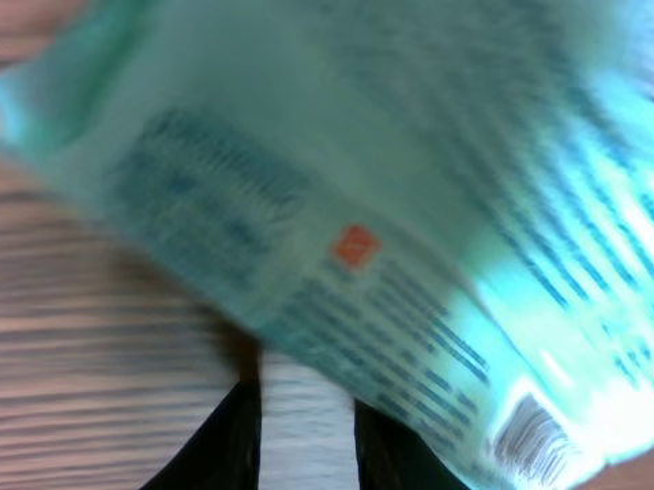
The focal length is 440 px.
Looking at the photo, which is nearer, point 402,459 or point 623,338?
point 402,459

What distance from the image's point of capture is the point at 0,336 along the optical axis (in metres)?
0.087

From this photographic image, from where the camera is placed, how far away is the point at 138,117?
74mm

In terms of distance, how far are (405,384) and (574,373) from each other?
40 mm

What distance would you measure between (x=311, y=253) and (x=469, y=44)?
4.7 centimetres

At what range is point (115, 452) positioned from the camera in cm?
10.0

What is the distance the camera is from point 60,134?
0.074 m

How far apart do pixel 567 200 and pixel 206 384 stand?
0.084m

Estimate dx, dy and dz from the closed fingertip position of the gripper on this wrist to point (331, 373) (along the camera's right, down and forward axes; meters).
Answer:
(0.004, -0.006, 0.003)

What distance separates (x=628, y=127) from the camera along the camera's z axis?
0.084m

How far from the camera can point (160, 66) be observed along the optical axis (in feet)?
0.235

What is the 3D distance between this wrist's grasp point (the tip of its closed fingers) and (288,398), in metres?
0.006

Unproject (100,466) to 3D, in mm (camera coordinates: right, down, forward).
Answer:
(-53, 52, 101)

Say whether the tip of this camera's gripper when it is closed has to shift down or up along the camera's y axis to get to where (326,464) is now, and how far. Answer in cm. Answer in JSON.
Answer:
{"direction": "down", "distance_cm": 1.9}

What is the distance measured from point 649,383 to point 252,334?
0.304ft

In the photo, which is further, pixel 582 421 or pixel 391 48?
pixel 582 421

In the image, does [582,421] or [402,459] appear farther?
[582,421]

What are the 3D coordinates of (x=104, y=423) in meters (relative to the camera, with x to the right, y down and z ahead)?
(-0.050, 0.040, 0.097)

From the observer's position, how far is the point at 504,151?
0.278 feet

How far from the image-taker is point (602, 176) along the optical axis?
8.8 centimetres

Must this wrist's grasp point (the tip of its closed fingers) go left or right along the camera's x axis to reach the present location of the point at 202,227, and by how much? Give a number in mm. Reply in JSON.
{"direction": "left", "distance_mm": 21}

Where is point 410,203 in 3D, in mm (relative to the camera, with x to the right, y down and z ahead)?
(16, -8, 87)

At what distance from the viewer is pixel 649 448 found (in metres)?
0.111

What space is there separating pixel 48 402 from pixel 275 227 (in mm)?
64

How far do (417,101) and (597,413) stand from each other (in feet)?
0.285
